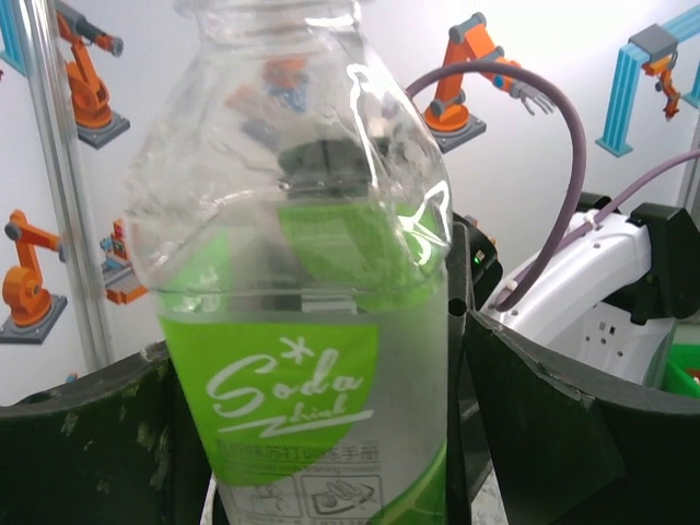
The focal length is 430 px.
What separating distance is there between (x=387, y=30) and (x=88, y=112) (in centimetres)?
50.4

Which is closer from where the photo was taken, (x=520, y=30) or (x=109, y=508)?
(x=109, y=508)

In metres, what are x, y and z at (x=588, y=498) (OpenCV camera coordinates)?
(0.040, 0.039, 0.070)

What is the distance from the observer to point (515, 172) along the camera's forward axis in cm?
69.1

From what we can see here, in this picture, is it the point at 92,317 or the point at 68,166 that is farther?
the point at 92,317

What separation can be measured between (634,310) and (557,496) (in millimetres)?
376

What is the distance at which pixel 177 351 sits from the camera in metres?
0.079

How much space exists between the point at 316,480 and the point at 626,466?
5.4 centimetres

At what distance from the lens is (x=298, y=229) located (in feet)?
0.250

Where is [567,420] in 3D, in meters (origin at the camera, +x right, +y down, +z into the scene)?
(0.038, 0.027, 0.074)

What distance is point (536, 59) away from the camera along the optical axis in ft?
2.091

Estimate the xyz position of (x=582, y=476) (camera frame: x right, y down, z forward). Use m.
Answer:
(0.039, 0.035, 0.071)

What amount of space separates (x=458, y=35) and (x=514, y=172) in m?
0.226

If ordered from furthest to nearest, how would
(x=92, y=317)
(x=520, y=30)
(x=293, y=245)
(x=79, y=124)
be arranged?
(x=92, y=317) → (x=79, y=124) → (x=520, y=30) → (x=293, y=245)

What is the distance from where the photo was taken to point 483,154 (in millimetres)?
685

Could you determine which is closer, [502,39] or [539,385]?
[539,385]

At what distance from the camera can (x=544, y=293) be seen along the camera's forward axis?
32.1 centimetres

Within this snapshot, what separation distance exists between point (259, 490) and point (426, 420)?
3.7 centimetres

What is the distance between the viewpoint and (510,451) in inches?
3.91

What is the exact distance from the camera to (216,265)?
0.250ft

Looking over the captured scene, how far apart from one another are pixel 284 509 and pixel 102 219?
0.805 meters

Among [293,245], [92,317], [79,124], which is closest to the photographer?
[293,245]

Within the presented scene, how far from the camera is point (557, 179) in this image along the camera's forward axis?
69.2 centimetres
